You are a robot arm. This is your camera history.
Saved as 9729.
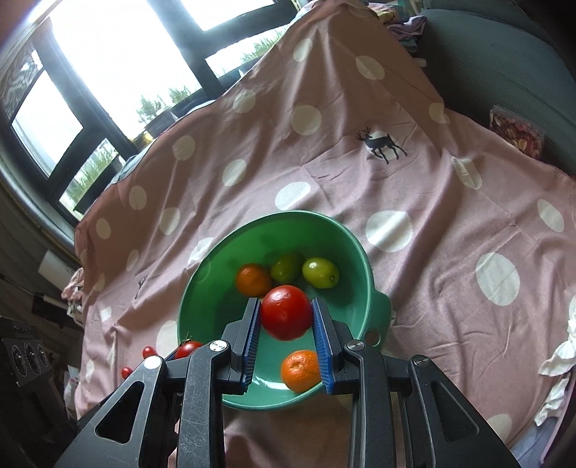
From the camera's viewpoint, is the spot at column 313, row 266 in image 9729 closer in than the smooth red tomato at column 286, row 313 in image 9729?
No
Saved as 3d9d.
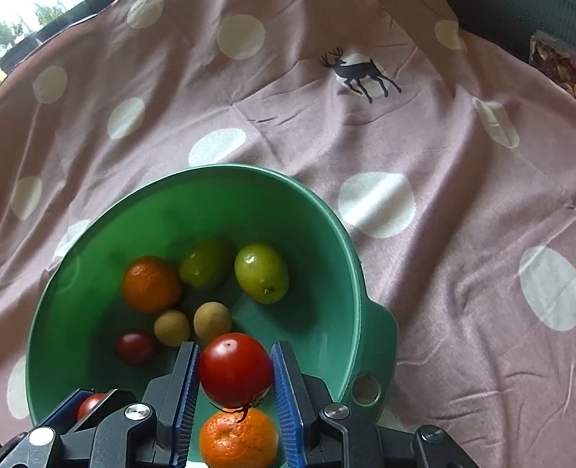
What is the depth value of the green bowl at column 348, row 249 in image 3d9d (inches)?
5.6 inches
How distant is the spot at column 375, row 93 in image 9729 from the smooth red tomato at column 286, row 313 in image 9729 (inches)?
17.8 inches
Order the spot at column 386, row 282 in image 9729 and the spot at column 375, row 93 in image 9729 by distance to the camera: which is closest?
The spot at column 386, row 282 in image 9729
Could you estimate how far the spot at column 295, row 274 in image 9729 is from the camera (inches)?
10.7 inches
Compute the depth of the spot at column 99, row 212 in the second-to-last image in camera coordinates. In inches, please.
20.6 inches
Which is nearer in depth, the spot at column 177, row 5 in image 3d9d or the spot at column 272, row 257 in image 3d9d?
The spot at column 272, row 257 in image 3d9d
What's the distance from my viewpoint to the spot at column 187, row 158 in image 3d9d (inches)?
13.5 inches
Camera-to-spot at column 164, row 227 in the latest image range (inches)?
9.2 inches
